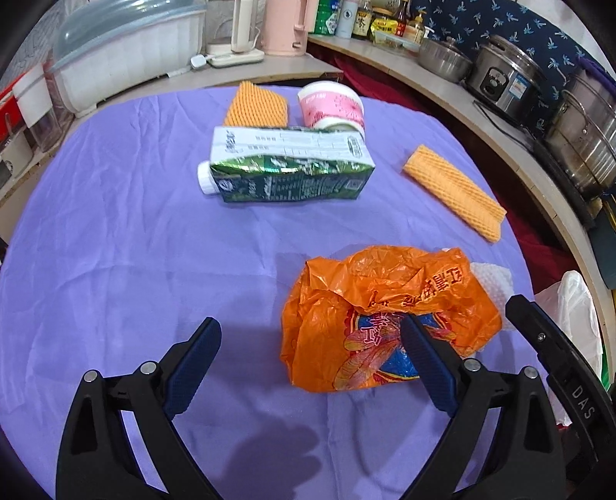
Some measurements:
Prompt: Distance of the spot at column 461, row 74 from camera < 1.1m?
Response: Yes.

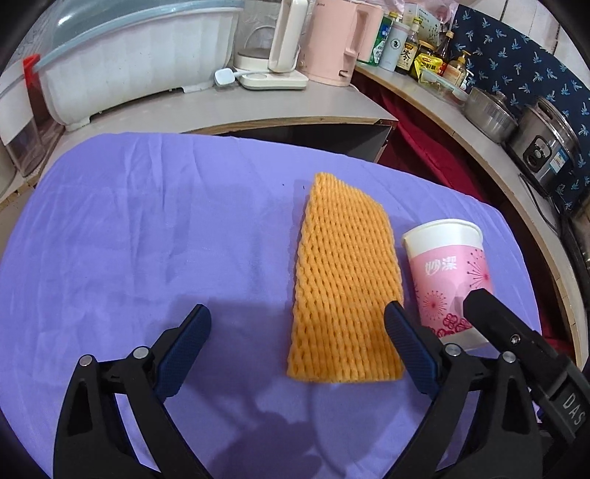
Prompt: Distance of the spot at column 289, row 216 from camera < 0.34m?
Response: Yes.

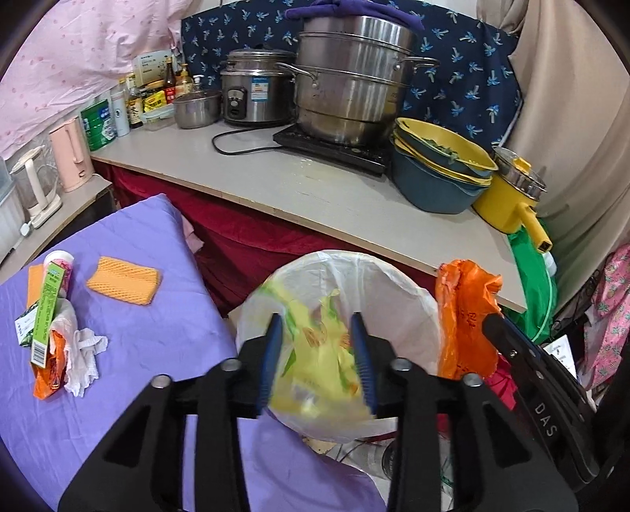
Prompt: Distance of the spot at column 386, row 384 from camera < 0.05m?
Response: No.

